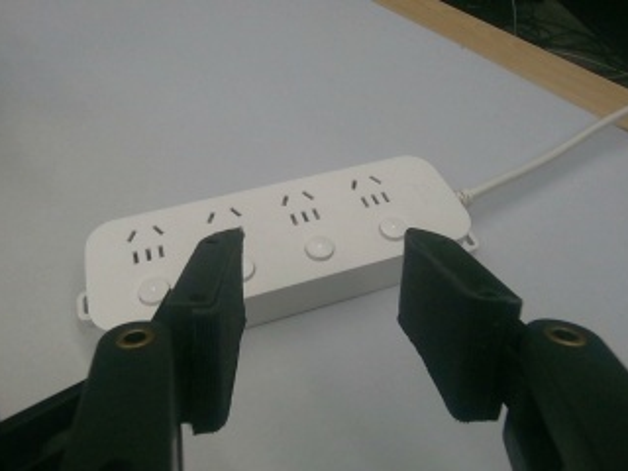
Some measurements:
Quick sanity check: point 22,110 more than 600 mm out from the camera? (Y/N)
N
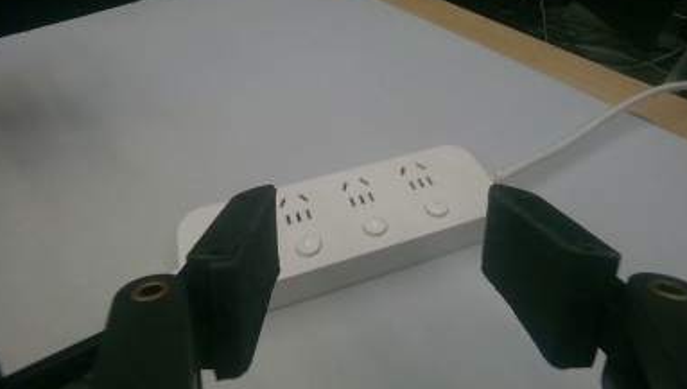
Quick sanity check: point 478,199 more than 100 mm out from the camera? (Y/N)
Y
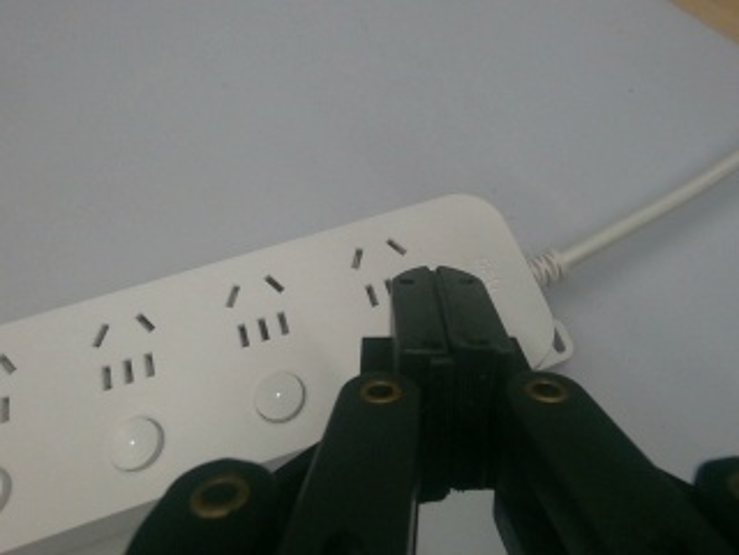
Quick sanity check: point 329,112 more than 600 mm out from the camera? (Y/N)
N
